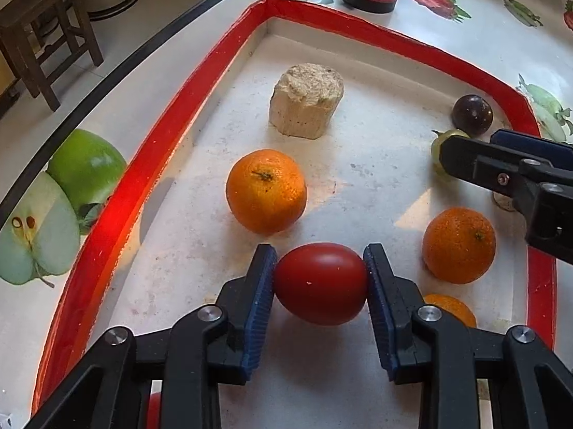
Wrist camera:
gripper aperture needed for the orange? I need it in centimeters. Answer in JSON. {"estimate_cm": 3.3}
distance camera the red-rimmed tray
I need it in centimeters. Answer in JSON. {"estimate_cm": 12.7}
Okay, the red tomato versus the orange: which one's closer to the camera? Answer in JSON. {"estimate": "red tomato"}
